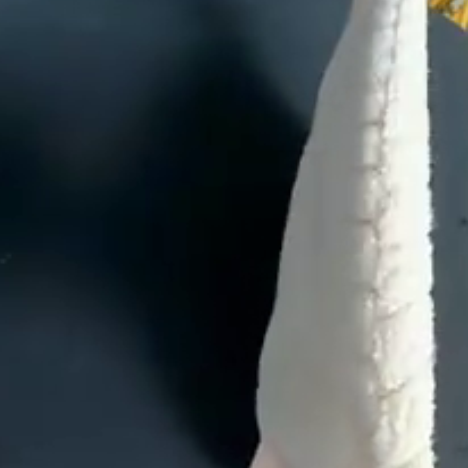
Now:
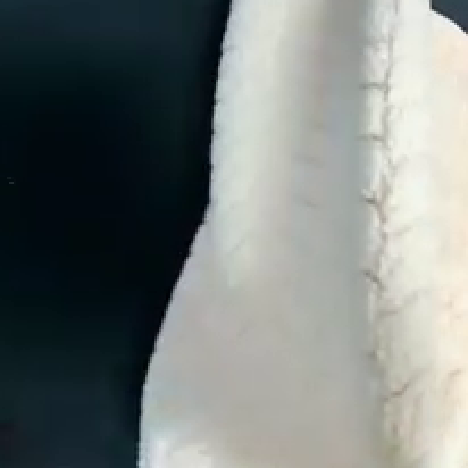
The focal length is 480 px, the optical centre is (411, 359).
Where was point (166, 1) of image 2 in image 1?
[126, 123]
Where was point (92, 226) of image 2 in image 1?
[62, 309]
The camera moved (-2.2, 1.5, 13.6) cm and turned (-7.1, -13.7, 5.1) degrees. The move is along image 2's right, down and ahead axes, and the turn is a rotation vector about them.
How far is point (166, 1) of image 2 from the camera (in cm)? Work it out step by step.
In image 1: (126, 123)
Lens distortion: too large to triangulate
Depth ≈ 23.9 cm
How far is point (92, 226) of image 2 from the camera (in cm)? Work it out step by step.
In image 1: (62, 309)
Lens distortion: too large to triangulate
Depth ≈ 21.4 cm
